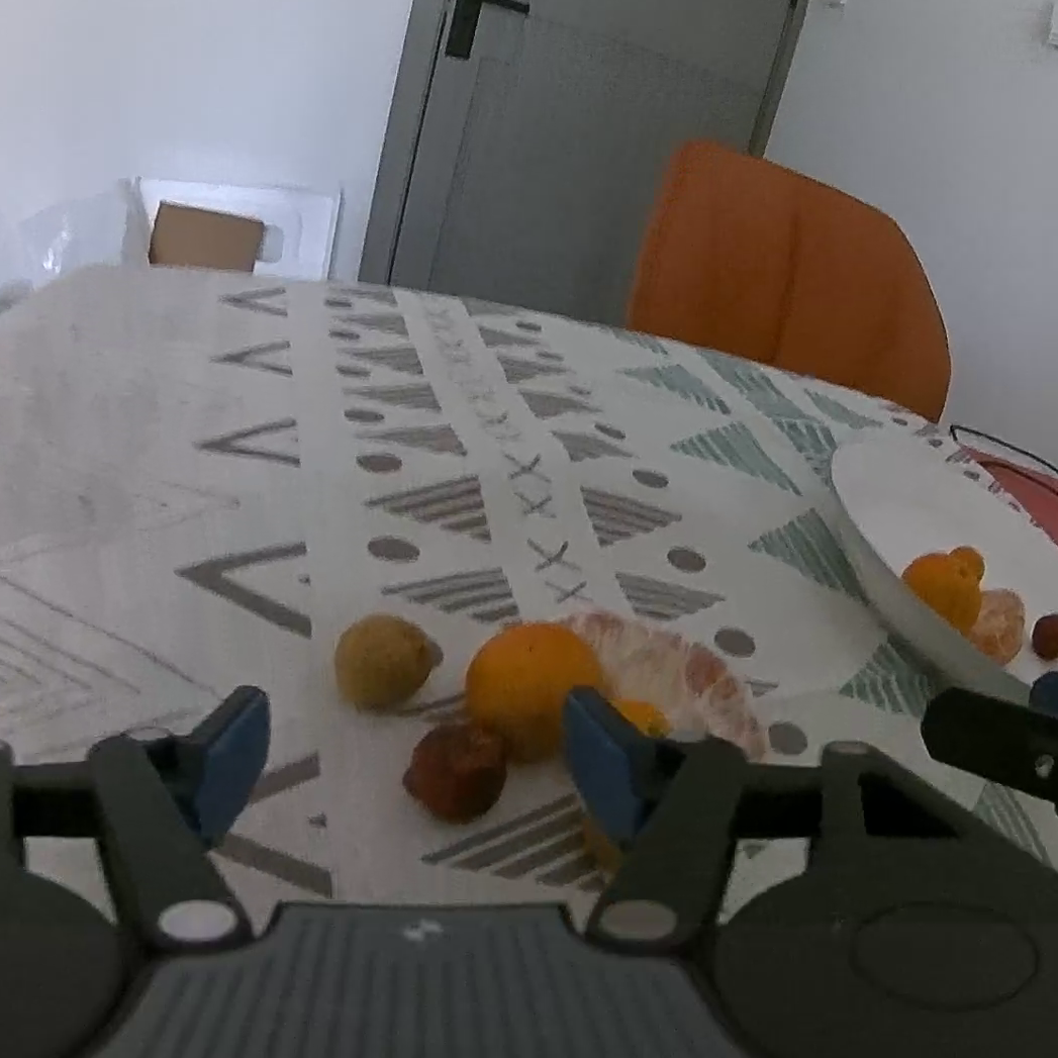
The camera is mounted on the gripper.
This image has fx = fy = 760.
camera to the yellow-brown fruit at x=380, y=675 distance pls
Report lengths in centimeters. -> 20 centimeters.
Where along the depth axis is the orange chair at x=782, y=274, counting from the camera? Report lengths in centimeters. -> 77 centimeters.
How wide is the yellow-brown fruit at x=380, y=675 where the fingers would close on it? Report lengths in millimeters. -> 26 millimeters.
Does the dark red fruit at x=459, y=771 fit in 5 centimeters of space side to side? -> Yes.
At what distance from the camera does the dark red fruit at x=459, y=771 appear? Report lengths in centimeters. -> 18 centimeters.
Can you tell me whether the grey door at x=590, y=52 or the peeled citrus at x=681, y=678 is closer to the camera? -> The peeled citrus.
